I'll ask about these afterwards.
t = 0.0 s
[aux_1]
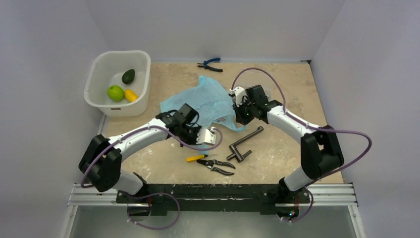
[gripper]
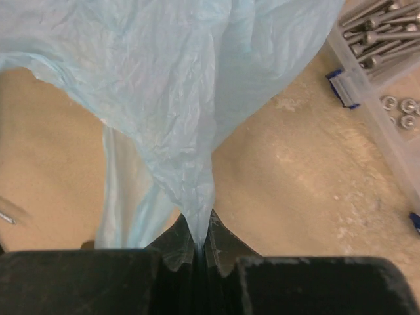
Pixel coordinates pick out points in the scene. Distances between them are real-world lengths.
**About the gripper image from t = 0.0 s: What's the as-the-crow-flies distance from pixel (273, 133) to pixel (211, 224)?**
about 120 mm

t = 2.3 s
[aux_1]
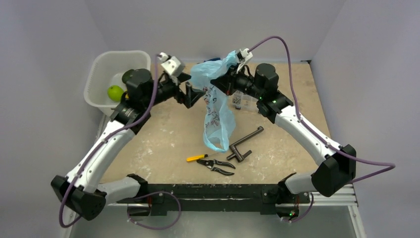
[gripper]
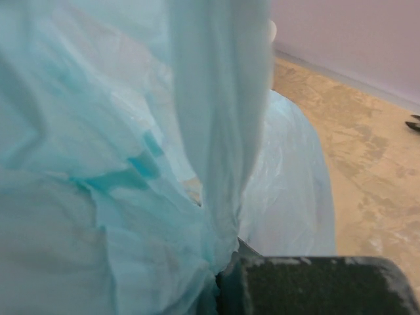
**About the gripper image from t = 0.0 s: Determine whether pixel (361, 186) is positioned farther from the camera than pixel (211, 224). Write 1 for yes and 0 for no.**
1

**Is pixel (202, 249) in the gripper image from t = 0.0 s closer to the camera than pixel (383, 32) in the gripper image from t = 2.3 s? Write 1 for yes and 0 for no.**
1

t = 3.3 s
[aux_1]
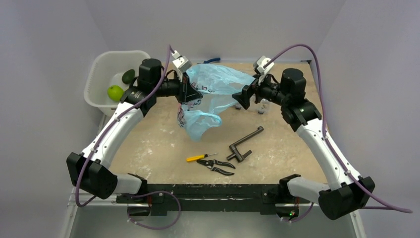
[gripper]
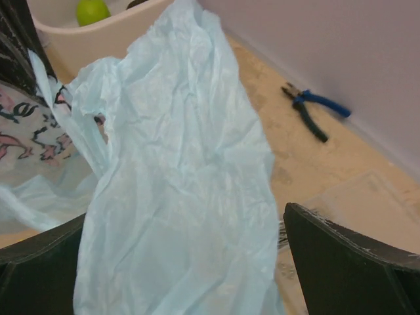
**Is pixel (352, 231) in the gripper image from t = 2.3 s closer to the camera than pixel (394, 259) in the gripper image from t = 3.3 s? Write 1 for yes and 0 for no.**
0

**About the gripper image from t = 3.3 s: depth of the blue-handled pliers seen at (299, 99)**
about 592 mm

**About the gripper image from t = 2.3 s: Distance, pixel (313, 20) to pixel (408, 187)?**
about 392 mm

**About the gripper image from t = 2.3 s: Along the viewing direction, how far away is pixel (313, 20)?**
about 616 mm

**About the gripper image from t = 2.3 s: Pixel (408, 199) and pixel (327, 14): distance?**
about 386 mm

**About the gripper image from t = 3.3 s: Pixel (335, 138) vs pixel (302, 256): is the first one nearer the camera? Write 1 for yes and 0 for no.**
0

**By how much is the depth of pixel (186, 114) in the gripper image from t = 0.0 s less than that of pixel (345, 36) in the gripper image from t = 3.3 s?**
402 mm

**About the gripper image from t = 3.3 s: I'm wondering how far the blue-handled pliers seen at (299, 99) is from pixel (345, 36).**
about 138 mm

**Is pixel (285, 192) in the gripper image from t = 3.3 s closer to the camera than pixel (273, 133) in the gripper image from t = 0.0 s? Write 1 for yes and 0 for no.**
0

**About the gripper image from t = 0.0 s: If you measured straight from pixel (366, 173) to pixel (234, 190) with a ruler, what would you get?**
about 98 mm

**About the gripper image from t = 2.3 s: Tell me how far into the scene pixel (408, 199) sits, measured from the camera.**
about 430 mm

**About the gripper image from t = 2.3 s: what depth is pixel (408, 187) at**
about 440 mm

